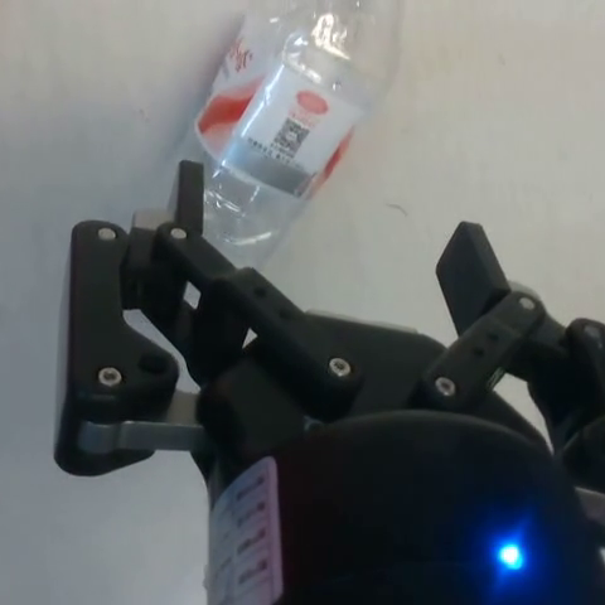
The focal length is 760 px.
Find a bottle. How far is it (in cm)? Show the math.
Pixel: (309, 66)
Edge pixels: (215, 79), (345, 146)
Span in the image = √((345 - 215)² + (146 - 79)²) = 146 px
Actual span ≈ 6.3 cm
Distance = focal length × actual span / span in the image = 760 × 6.3 / 146 = 32.8 cm
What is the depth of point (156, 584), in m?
0.617
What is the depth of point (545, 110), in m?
0.396
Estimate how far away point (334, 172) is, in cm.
40.1
